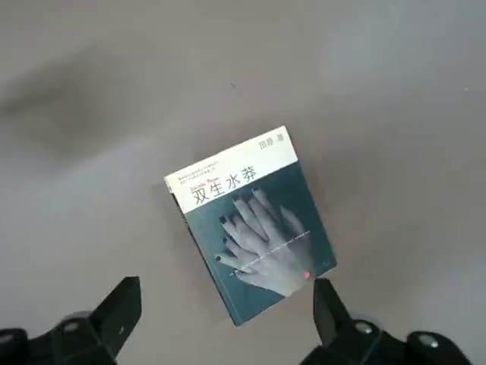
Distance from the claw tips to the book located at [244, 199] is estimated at 22.0 centimeters.
